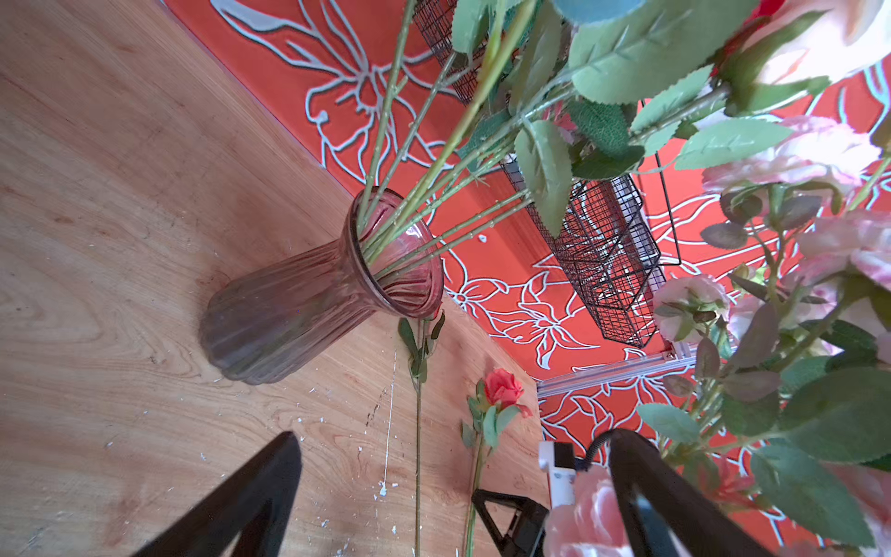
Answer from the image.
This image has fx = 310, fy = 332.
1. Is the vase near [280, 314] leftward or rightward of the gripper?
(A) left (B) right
A
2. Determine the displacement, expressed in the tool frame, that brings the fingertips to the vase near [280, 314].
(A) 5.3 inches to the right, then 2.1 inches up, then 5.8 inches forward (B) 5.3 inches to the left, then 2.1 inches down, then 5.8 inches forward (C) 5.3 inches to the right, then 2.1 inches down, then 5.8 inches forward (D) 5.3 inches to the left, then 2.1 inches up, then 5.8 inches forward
B
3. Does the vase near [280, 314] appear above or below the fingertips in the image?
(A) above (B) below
A
